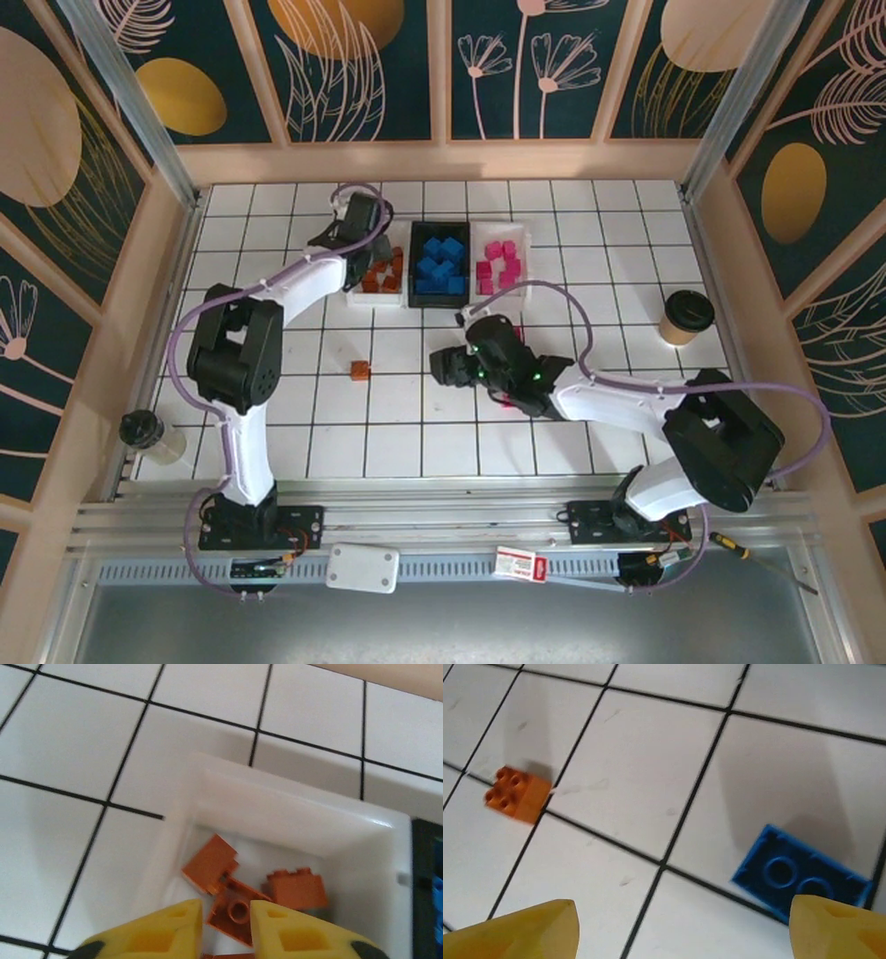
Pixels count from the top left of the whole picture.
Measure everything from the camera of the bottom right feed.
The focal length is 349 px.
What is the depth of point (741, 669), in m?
0.220
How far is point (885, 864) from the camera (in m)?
0.157
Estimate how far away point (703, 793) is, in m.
0.201
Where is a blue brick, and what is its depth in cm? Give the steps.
Location: (802, 877)
Opposite edges: (781, 919), (820, 852)
Span in the image = sqrt((820 - 781)^2 + (919 - 852)^2) = 78 px
Actual span ≈ 3.3 cm
Depth = focal length * actual span / span in the image = 349 * 3.3 / 78 = 14.8 cm
